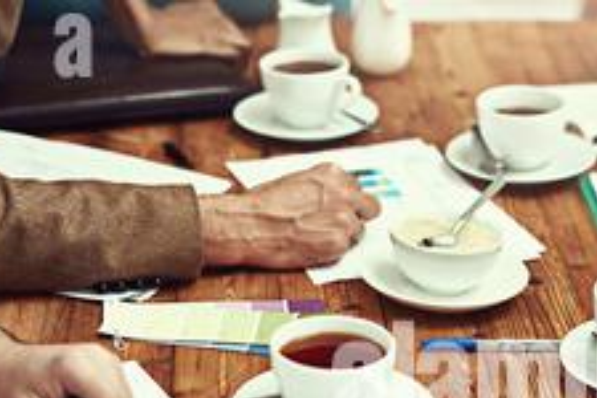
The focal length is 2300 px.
Comparing how far pixel [431, 187] and the blue pen @ [492, 346] are from the camera, the nearer is the blue pen @ [492, 346].
Pixel [78, 224] appears at a camera distance of 6.3 ft.
The vector from the blue pen @ [492, 346] to pixel [78, 224] has a length of 1.2 ft.
